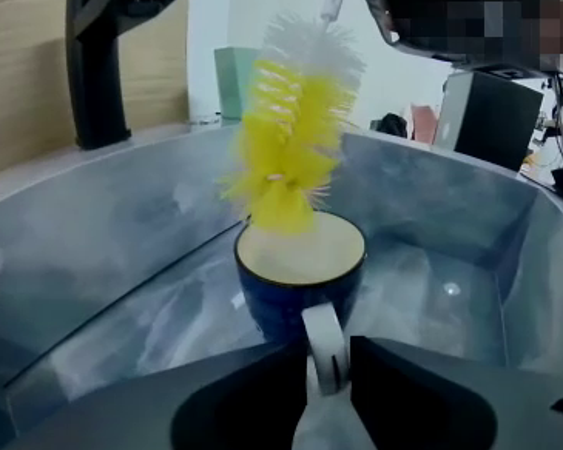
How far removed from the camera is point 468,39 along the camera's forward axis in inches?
4.16

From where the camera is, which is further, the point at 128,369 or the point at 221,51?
the point at 221,51

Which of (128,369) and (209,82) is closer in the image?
(128,369)

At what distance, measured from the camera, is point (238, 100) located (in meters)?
0.306

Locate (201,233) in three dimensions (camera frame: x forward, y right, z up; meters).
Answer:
(0.283, -0.097, -0.010)

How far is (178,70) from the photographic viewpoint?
0.311m

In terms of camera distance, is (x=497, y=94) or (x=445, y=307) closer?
(x=445, y=307)

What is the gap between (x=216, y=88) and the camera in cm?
38.9

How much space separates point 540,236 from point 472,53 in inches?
7.03

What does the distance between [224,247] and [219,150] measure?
0.115 m

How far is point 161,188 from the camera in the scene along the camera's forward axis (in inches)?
8.65

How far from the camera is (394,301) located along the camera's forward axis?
0.670ft

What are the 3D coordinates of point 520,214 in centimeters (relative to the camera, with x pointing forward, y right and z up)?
(17.4, 25.8, 1.0)

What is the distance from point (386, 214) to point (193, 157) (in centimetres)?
23.9

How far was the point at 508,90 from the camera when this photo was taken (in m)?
0.599

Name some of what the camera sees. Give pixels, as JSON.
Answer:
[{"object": "blue cup", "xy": [295, 276]}, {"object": "bottle brush", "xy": [290, 127]}]

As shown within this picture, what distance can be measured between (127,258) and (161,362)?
10.3 cm

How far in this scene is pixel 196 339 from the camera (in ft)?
0.605
